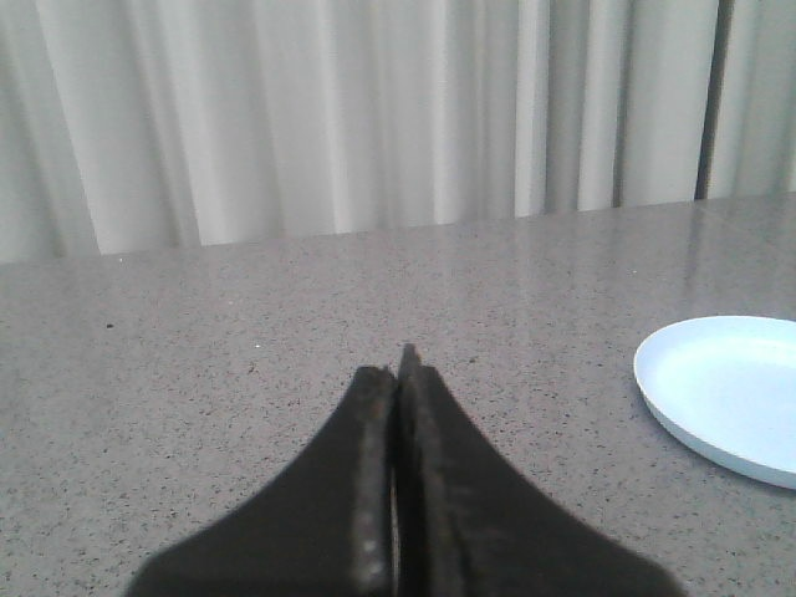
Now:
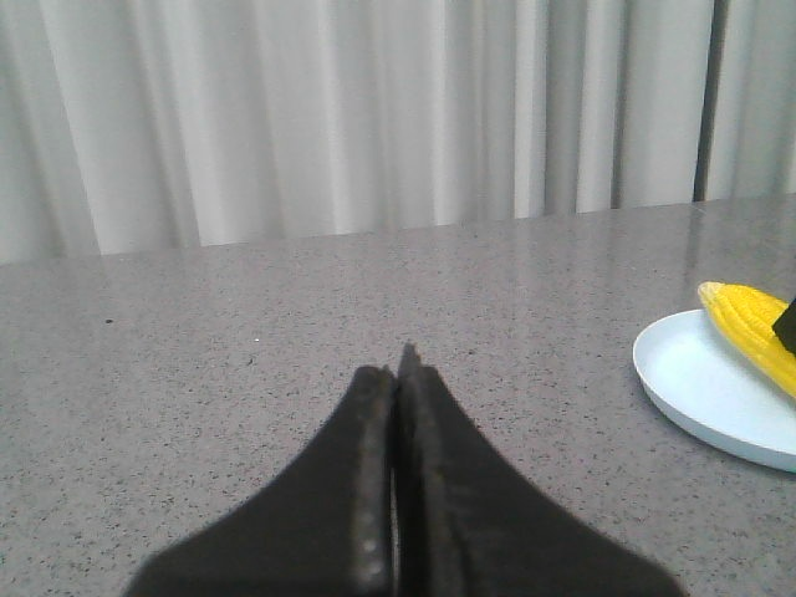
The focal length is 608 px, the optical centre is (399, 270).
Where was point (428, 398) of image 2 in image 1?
on the gripper
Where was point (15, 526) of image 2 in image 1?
[19, 542]
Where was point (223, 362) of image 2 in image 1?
[224, 370]
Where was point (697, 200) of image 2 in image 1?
[698, 199]
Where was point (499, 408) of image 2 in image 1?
[500, 420]
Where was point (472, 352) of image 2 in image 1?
[472, 361]
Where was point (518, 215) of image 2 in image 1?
[518, 214]
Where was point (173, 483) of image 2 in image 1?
[176, 497]
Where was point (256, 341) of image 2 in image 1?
[257, 347]
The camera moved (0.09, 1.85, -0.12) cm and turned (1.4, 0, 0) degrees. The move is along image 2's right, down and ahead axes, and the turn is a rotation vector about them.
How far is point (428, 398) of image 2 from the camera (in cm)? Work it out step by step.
In image 1: it moves with the camera, so can't triangulate
Estimated depth ≈ 10.4 cm
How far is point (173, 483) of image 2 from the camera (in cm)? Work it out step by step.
In image 1: (176, 497)
Lens distortion: small
Corrected for the turn = (176, 497) rotated by (-1.4, 0, 0) degrees = (174, 514)
Shift in y = 514 - 483 = 31 px
Pixels from centre = 514 - 270 = 244 px
Depth = (focal length × move down - pixels from centre × move ahead) / shift = (608 × 1.85 - 244 × (-0.12)) / 31 = (1124.8 - (-29.28)) / 31 = 1154.08 / 31 = 37.2 cm
